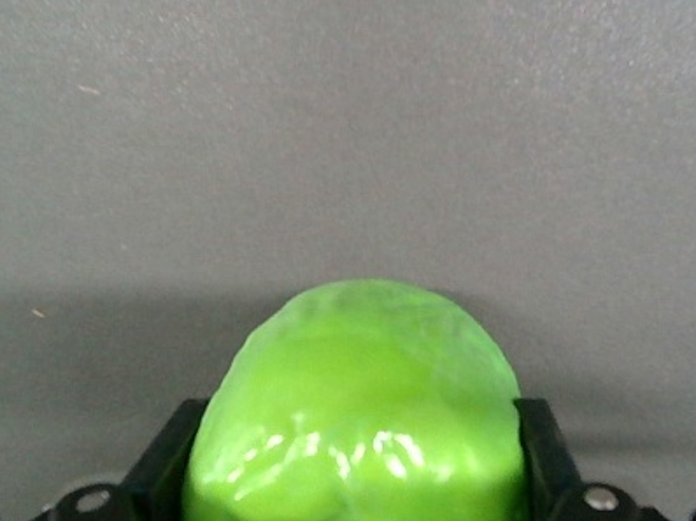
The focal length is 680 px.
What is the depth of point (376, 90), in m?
0.181
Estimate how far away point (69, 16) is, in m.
0.183
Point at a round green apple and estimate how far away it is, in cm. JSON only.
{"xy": [353, 485], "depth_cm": 11.1}
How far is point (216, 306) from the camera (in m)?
0.182
